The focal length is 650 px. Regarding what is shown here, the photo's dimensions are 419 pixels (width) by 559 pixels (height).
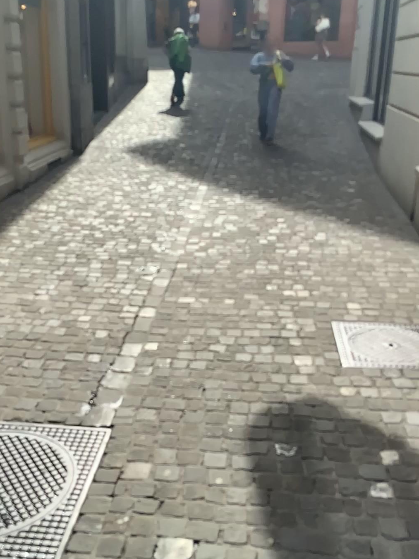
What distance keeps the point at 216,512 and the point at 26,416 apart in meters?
1.08

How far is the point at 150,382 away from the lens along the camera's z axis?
129 inches

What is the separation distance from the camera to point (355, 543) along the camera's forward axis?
7.22ft

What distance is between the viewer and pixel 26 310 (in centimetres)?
408

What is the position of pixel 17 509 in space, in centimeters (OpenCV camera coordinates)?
(-71, 85, 238)

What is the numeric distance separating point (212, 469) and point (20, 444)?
84 cm

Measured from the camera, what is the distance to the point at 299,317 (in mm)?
4071

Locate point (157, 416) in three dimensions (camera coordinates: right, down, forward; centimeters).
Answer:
(-24, 63, 298)

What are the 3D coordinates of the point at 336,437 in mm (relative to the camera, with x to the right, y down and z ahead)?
(553, 689, 2811)

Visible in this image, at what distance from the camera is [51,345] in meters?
3.65

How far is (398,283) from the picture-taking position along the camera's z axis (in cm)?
460

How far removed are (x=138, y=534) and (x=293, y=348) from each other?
1.67 meters

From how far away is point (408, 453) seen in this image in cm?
270

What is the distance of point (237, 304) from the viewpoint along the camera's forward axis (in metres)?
4.27

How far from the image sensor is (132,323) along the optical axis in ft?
13.0
